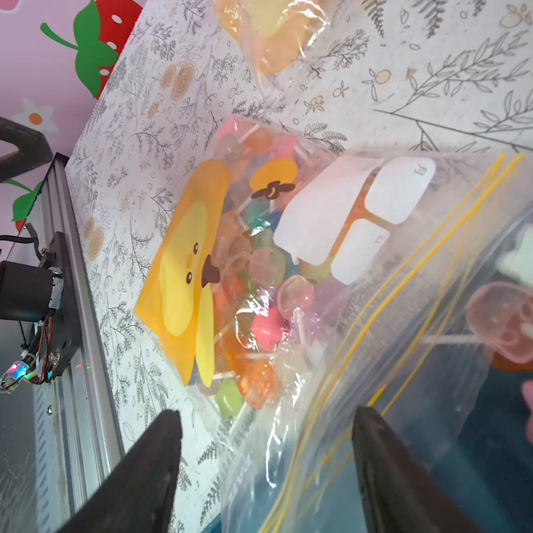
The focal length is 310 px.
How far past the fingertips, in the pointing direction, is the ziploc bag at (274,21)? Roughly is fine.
0.22 m
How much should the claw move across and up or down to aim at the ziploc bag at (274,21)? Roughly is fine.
0.01 m to the right and 0.13 m up
